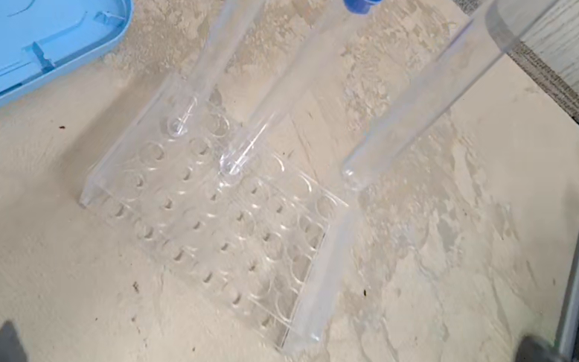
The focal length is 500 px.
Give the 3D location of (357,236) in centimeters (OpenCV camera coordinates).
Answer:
(4.2, 3.0, 33.5)

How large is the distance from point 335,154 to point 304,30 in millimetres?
102

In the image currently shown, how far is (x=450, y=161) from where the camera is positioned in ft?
1.333

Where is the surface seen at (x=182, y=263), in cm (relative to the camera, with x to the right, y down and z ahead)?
(-5.8, 3.8, 27.5)

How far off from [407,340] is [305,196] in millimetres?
99

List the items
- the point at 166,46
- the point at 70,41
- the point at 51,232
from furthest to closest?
the point at 166,46 → the point at 70,41 → the point at 51,232

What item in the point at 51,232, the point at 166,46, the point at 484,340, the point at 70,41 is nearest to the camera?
the point at 51,232

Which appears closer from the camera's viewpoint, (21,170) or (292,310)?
(21,170)

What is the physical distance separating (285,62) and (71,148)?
6.46 inches

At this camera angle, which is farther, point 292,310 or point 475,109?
point 475,109

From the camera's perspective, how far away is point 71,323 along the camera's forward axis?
0.242 m

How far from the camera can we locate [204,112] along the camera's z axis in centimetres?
31.4

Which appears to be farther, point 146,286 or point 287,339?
point 287,339

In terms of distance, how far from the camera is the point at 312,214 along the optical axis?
32.2 cm

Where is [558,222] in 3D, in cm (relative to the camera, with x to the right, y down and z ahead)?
(22.1, 2.7, 43.7)

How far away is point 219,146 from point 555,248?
11.25 inches

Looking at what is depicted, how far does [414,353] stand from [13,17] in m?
0.299

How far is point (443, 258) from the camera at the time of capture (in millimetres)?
363

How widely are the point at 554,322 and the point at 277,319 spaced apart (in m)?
0.221

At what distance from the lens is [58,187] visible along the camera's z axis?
0.850ft

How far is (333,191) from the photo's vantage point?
0.339 metres

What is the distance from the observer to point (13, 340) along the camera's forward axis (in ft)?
0.327

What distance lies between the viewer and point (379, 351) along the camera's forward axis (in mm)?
314
